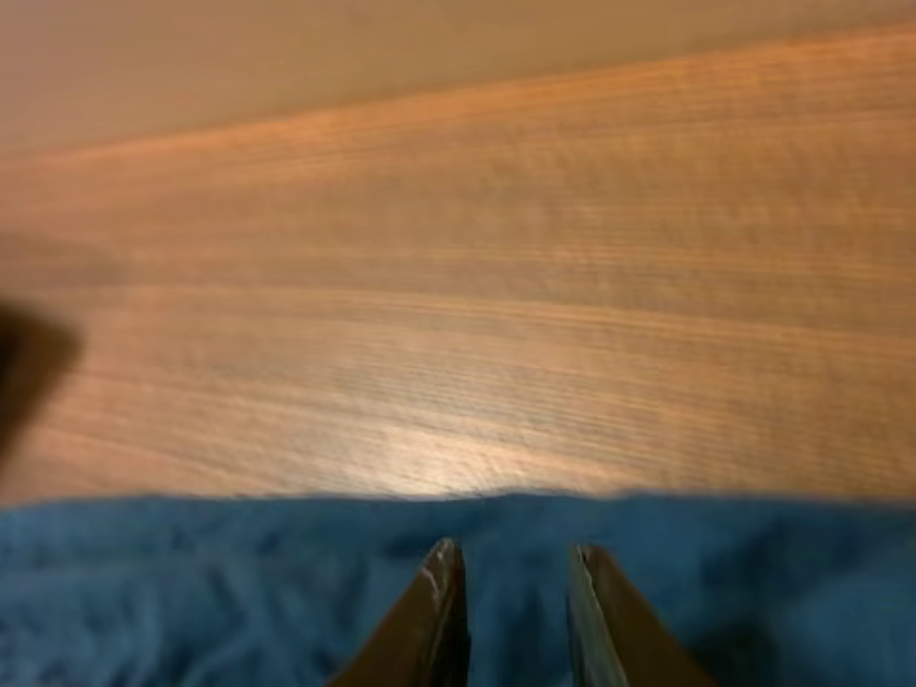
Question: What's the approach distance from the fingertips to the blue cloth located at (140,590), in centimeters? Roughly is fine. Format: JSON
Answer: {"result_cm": 7}

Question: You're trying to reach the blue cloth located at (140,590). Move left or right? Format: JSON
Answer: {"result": "left"}

